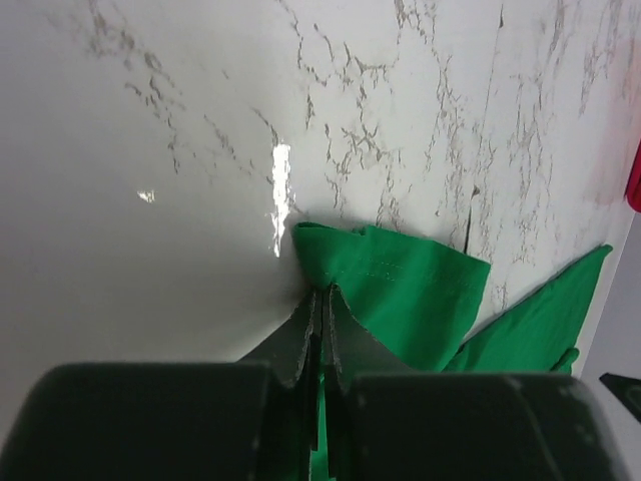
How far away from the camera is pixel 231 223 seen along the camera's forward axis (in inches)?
4.65

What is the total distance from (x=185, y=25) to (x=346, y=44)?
0.054 meters

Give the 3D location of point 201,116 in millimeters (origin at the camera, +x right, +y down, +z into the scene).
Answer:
(-33, -33, 102)

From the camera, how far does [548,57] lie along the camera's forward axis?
22.9 cm

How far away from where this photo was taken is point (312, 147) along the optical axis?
0.130m

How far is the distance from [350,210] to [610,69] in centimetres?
30.0

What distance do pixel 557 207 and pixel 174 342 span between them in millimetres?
321

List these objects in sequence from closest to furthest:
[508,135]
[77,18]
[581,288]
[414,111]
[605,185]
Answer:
1. [77,18]
2. [414,111]
3. [508,135]
4. [605,185]
5. [581,288]

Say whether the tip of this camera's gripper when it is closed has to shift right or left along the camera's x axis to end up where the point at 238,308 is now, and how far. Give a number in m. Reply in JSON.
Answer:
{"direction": "left", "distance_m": 0.027}

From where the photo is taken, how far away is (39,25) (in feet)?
0.248

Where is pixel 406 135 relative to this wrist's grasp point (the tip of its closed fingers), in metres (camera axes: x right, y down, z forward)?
(0.034, -0.062, 0.012)

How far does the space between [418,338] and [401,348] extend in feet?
0.038

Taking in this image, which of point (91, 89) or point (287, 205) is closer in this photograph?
point (91, 89)

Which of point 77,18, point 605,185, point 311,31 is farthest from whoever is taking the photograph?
point 605,185

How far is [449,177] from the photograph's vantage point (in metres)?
0.194

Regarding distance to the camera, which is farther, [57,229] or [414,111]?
[414,111]

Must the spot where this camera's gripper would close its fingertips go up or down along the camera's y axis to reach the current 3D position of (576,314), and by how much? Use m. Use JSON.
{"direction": "down", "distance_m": 0.070}

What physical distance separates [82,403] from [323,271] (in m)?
0.111

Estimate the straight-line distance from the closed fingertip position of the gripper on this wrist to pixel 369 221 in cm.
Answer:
3.5

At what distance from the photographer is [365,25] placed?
0.425 ft

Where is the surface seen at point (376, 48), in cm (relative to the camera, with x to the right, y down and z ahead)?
(1.7, -6.7, 13.6)

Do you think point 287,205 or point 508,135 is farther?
point 508,135

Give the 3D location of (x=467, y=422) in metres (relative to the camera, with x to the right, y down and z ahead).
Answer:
(0.011, 0.014, 0.031)

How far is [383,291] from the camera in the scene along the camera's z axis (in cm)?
17.0

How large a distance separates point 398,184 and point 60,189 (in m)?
0.122

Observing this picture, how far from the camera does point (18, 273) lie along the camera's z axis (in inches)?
3.36

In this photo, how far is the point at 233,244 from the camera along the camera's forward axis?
121mm
